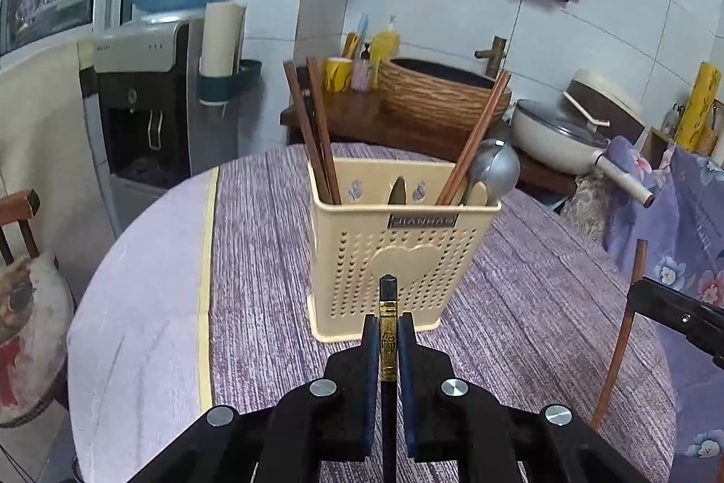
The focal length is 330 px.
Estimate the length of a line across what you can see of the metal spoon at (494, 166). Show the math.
Real size ≈ 5.3 cm
Edges: (487, 205), (500, 139)
Size in the image = √((500 - 487)² + (205 - 139)²) = 67 px
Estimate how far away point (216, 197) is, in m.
0.437
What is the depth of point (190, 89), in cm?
58.8
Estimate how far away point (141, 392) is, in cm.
20.5
